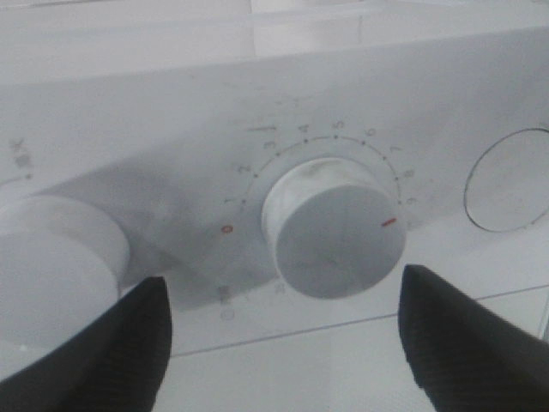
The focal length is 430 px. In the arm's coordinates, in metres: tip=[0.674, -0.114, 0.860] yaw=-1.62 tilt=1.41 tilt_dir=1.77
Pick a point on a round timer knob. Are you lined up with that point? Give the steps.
Round timer knob: at (334, 227)
Spot straight below the gripper: (308, 297)
Offset right in the picture: about -0.001 m
Offset up in the picture: about 0.023 m
Picture right, in the arm's axes = (cos(yaw), sin(yaw)) = (cos(-1.62), sin(-1.62)) = (-0.049, -0.999)
Picture up, in the arm's axes = (-sin(yaw), cos(yaw)) = (0.999, -0.049)
Move = offset right * picture right + offset up * picture up = -0.001 * (-0.049, -0.999) + 0.023 * (0.999, -0.049) = (0.023, 0.000) m
Goal = tip + move = (0.674, -0.114) + (0.023, 0.000) = (0.697, -0.114) m
Length of the move = sqrt(0.023^2 + 0.000^2) = 0.023 m
Lined up (within 0.02 m)? 0.023 >= 0.02, so no
